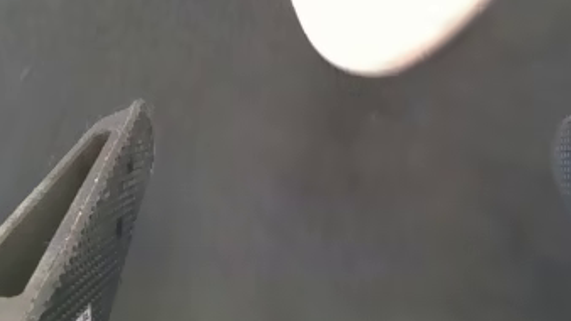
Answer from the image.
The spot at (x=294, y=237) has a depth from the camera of 18.9 centimeters.
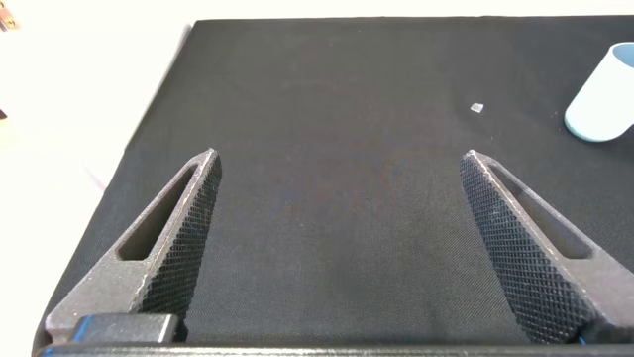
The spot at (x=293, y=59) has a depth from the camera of 55.8 centimeters.
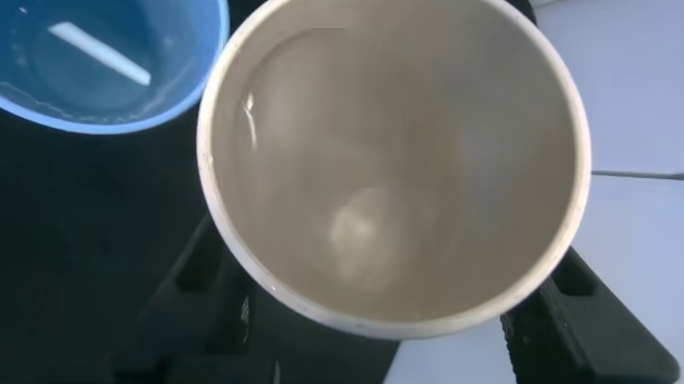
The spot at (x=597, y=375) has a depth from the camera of 6.1 centimeters.
